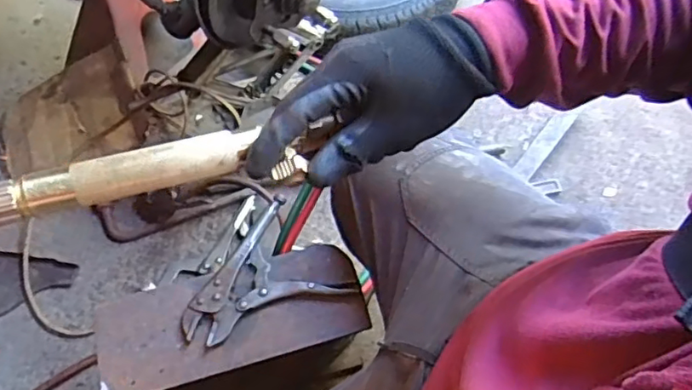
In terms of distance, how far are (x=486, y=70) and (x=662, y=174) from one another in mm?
973

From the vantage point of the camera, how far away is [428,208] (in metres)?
0.64

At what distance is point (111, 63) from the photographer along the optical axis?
3.393 ft

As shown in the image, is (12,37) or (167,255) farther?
(12,37)

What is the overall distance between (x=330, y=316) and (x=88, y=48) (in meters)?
0.71

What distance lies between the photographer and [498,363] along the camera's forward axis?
0.42 meters

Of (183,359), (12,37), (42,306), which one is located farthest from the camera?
(12,37)

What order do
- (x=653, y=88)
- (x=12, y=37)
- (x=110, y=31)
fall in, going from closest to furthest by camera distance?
(x=653, y=88) < (x=110, y=31) < (x=12, y=37)

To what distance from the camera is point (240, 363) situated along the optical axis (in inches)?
27.05

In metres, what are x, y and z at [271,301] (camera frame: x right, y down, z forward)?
(-0.092, 0.131, 0.714)

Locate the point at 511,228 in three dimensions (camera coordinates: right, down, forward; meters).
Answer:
(0.177, 0.036, 0.620)

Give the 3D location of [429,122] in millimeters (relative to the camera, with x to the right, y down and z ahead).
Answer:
(57, -50, 394)

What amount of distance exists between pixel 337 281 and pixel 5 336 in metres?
0.59

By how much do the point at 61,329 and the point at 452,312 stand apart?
0.68m

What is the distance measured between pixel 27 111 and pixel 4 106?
0.14 m

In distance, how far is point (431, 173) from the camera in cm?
66.0

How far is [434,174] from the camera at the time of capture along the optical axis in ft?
2.16

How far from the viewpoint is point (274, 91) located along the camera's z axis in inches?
41.17

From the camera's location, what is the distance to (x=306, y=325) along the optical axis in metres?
0.71

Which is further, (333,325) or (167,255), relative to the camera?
(167,255)

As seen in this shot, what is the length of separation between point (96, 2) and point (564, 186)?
0.94 meters

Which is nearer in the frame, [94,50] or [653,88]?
[653,88]

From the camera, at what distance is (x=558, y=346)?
379 millimetres
